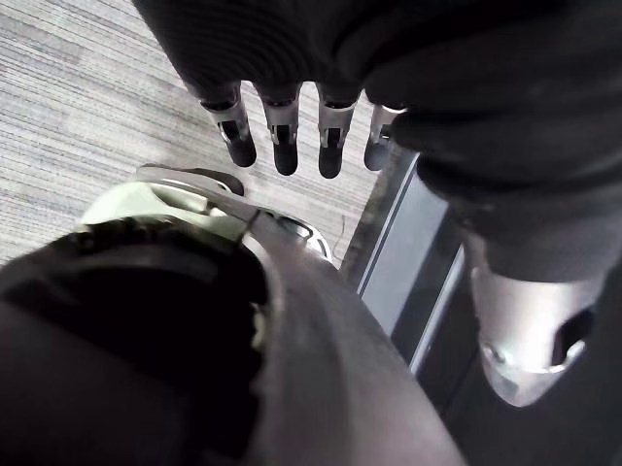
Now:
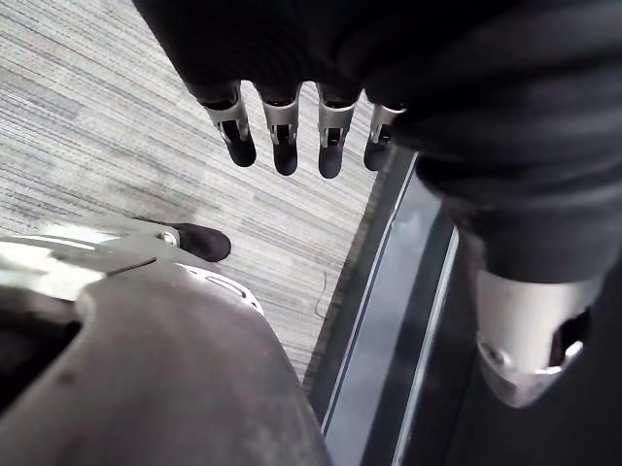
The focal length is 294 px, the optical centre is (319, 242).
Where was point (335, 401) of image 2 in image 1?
hidden
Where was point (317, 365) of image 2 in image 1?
hidden
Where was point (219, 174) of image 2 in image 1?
hidden
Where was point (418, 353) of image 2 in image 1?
[435, 301]
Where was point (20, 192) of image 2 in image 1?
[44, 143]
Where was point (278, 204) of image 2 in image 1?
hidden
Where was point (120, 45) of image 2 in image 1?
out of view
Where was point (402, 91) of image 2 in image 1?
on the gripper
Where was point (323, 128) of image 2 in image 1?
on the gripper
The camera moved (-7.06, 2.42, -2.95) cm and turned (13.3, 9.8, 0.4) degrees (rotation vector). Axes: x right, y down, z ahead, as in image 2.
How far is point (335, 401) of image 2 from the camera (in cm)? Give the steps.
Match in image 1: hidden, so can't triangulate
Estimated depth ≈ 53.9 cm
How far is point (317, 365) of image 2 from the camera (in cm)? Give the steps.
Match in image 1: hidden, so can't triangulate
Estimated depth ≈ 66.7 cm
